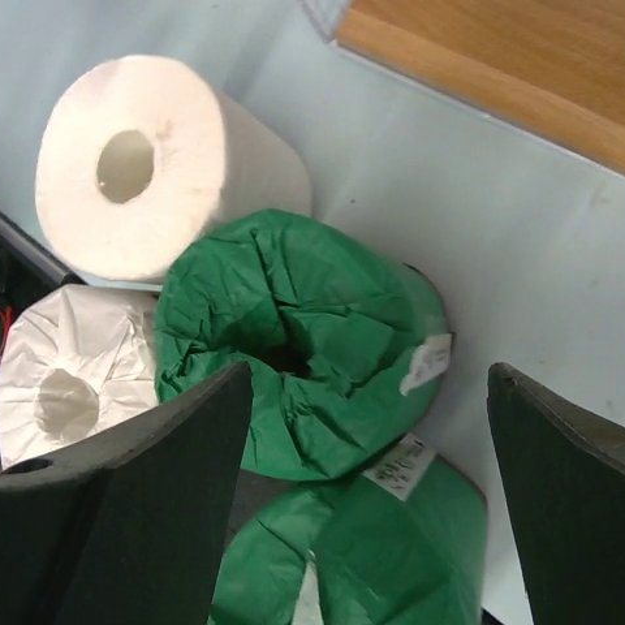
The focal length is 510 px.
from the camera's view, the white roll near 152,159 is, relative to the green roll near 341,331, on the left.
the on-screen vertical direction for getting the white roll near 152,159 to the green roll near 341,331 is down
